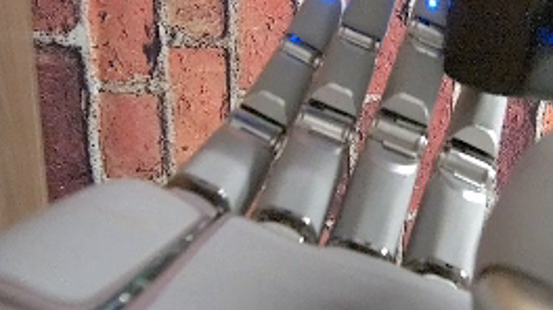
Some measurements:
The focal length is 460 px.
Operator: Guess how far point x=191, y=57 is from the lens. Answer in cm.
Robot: 53.3 cm
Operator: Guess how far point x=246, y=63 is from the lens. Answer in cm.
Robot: 53.8 cm
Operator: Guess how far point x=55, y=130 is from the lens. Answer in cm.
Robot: 54.6 cm
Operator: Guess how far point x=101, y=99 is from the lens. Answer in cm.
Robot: 54.1 cm
